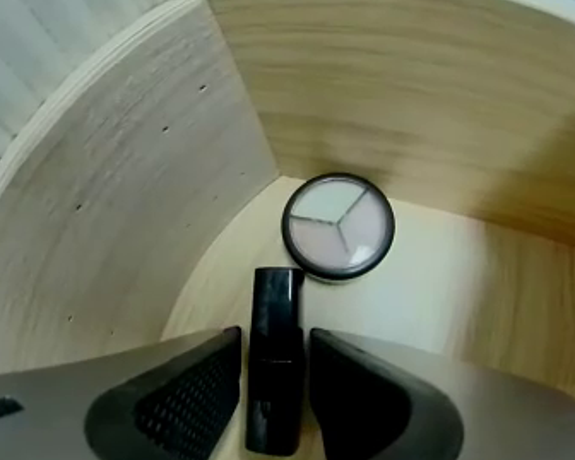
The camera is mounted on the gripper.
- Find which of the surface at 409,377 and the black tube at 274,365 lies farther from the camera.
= black tube at 274,365
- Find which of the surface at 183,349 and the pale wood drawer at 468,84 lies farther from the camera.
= surface at 183,349
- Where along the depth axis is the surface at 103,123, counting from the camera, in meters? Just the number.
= 0.060
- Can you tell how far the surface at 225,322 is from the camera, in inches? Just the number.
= 4.3
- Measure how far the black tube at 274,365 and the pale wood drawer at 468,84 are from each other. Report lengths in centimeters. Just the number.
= 11.8
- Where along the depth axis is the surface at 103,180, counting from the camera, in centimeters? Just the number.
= 6.9
